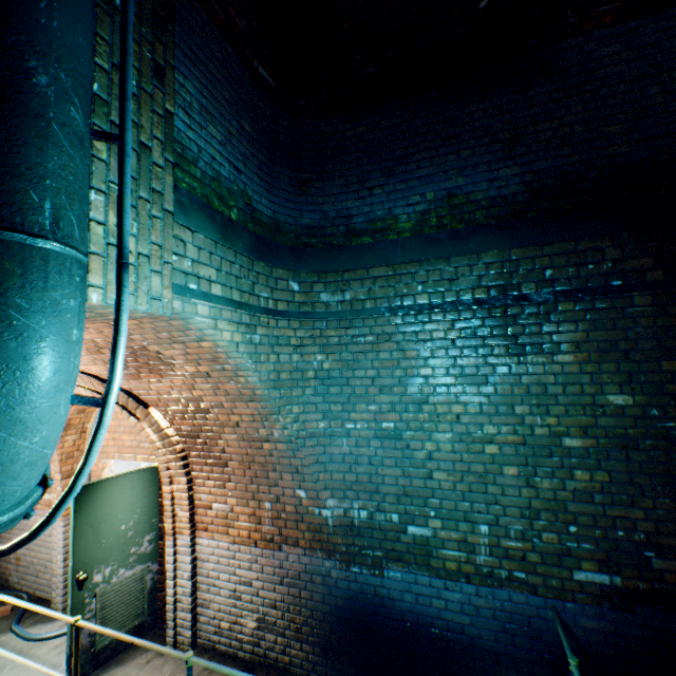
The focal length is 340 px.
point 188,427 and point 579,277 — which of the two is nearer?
point 579,277

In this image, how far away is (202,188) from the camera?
2709 millimetres

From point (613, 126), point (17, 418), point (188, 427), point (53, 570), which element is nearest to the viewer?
point (17, 418)

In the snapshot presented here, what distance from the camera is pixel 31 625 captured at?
181 inches

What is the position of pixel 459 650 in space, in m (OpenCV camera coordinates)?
(1.15, 2.95, 3.19)

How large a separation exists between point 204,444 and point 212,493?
0.65 m

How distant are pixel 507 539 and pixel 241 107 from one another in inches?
189

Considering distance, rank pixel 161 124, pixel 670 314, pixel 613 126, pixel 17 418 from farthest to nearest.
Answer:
pixel 613 126
pixel 670 314
pixel 161 124
pixel 17 418

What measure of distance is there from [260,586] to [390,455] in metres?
2.25

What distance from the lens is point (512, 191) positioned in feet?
10.8

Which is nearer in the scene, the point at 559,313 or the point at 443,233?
the point at 559,313

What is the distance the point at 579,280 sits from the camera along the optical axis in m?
3.06

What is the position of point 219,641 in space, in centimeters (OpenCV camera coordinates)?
(-144, 367, 409)

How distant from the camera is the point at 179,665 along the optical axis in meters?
3.90

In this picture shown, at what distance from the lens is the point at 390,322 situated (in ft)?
11.9

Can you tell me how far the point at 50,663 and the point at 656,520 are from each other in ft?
21.5

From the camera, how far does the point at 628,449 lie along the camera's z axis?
2.85 m

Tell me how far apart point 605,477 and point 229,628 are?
441cm

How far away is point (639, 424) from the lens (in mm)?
2836

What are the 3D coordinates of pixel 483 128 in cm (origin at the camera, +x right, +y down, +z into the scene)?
(147, -212, 342)

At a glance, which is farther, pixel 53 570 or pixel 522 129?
pixel 53 570

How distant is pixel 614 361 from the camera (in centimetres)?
292

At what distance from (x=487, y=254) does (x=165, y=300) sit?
2.89 metres
